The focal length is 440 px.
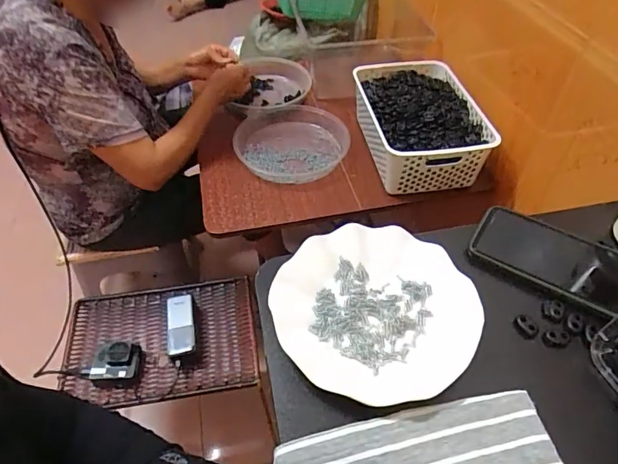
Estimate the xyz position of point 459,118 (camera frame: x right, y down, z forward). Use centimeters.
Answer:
(28.8, -21.8, 83.3)

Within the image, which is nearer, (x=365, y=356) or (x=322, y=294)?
(x=365, y=356)

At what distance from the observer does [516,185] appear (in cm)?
80.2

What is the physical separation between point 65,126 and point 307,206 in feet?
1.45

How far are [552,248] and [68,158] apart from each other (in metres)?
0.86

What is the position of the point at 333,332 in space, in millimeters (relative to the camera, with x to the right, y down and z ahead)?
(23, 92, 398)

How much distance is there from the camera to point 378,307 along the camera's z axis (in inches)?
16.44

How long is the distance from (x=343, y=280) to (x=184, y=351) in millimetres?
495

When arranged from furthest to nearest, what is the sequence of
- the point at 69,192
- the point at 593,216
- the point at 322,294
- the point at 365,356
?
the point at 69,192, the point at 593,216, the point at 322,294, the point at 365,356

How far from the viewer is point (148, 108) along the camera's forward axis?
0.94 meters

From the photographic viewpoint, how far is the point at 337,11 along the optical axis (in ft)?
4.40

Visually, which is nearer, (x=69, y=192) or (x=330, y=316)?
(x=330, y=316)

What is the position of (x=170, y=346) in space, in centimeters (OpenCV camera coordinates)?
(-26.2, 21.5, 82.3)

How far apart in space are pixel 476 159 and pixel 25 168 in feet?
2.85

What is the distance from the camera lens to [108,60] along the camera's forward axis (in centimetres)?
82.0

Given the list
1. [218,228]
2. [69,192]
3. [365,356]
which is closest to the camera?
[365,356]

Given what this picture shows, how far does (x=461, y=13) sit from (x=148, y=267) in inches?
39.87

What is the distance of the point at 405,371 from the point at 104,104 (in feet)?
2.19

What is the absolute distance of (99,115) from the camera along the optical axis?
0.75m

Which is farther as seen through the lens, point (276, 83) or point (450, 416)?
point (276, 83)

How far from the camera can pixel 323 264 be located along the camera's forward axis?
44.4cm

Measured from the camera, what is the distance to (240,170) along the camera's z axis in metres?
0.88

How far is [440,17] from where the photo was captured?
3.892 ft
